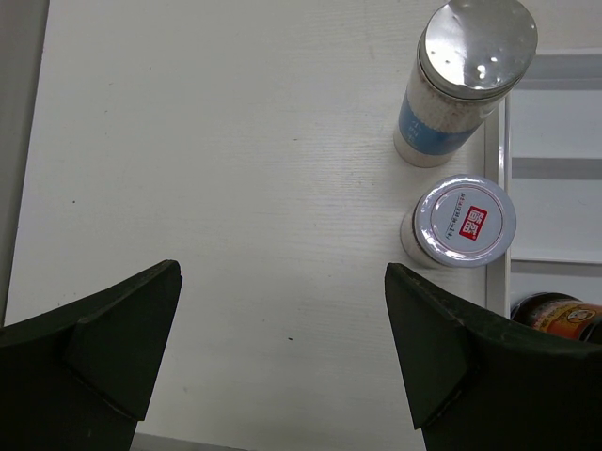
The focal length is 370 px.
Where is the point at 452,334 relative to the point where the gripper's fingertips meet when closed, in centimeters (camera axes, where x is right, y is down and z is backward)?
(4.2, 0.8, 6.5)

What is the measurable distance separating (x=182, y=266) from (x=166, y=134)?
0.453 ft

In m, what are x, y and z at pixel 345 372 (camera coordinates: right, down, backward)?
(0.046, 0.129, -0.330)

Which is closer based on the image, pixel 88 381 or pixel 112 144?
pixel 88 381

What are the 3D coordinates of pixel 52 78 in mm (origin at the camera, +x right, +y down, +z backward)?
(-276, -172, -416)

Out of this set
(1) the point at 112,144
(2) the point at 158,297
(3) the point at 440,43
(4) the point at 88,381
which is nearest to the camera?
(4) the point at 88,381

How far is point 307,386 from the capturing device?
33.5 centimetres

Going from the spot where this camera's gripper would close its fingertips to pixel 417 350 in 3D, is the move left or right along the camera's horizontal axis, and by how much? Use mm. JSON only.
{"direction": "right", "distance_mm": 42}

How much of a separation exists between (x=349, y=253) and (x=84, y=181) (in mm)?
292

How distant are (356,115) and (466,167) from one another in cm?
11.2

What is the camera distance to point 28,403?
0.223 feet

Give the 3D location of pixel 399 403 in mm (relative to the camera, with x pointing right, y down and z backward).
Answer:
(92, 152, -320)

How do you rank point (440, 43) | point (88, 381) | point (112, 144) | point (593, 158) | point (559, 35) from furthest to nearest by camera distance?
point (112, 144) → point (559, 35) → point (593, 158) → point (440, 43) → point (88, 381)

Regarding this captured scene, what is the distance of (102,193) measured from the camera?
390 millimetres

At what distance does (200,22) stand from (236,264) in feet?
0.855

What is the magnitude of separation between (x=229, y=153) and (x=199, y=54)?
0.114 meters

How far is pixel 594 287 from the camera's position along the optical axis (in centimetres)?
30.0

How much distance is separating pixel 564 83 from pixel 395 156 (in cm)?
15.5

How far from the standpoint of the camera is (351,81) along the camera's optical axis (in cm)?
35.6

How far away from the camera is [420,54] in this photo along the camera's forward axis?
0.203 meters

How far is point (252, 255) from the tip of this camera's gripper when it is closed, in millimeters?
209

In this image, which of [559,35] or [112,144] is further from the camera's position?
[112,144]

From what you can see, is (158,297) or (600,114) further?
(600,114)

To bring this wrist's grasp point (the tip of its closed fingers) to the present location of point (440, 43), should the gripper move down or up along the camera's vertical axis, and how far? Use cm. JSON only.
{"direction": "up", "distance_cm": 11.7}

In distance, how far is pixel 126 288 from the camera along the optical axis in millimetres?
110

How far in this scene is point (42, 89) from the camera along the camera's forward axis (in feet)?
1.371

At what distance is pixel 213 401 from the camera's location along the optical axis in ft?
1.144
